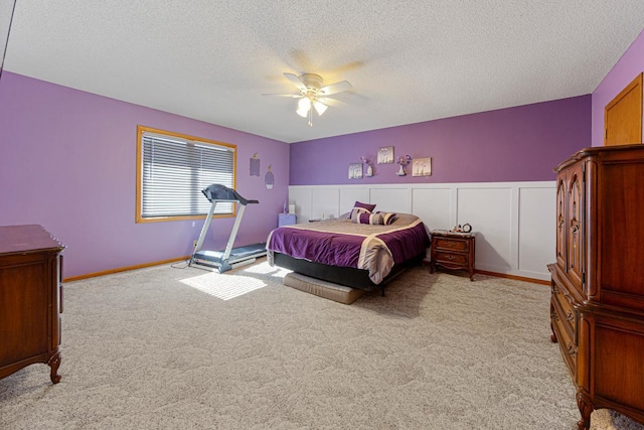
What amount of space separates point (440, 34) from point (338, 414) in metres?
2.85

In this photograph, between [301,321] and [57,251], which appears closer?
[57,251]

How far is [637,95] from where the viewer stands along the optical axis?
2227 millimetres

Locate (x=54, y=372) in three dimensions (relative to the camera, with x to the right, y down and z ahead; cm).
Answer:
(-164, 96, 161)

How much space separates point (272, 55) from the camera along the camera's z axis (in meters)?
2.56

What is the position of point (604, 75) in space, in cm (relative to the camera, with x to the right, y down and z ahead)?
(310, -154, 289)

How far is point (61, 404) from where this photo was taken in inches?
57.1

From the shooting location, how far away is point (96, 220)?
362cm

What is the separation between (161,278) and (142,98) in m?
2.55

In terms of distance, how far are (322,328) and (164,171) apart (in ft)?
12.3

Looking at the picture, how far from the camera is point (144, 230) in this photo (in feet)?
13.5

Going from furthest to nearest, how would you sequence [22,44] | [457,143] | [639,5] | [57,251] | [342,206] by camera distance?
[342,206], [457,143], [22,44], [639,5], [57,251]

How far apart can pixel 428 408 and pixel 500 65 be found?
315 centimetres

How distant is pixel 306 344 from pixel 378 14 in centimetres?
259

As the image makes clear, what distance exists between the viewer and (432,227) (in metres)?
4.55

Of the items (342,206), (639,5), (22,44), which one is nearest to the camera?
(639,5)

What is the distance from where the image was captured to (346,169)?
18.4ft

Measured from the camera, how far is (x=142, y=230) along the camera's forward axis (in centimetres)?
410

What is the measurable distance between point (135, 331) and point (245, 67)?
108 inches

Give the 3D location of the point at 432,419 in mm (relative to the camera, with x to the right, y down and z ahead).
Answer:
(579, 1073, 1382)

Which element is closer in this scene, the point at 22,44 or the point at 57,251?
the point at 57,251

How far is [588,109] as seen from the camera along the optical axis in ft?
11.2
